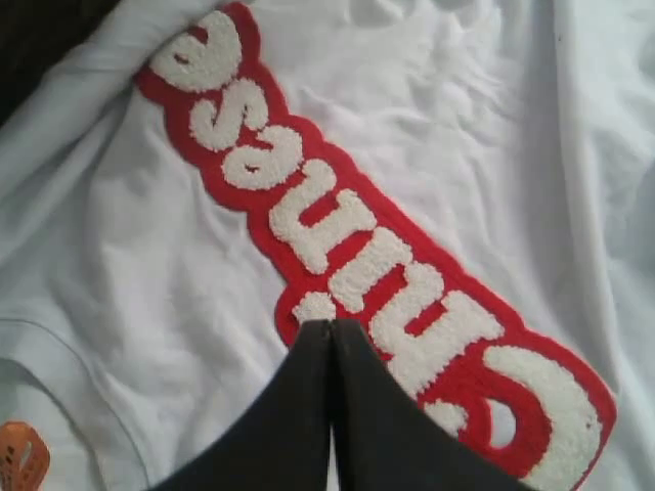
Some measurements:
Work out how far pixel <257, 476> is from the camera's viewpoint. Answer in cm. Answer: It's roughly 6 cm from the lens.
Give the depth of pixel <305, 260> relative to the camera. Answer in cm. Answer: 25 cm.
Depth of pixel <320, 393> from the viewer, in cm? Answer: I'd say 8 cm.
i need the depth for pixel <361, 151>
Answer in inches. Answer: The depth is 11 in.
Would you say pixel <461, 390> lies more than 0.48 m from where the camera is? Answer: no
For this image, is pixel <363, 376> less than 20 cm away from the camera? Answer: yes
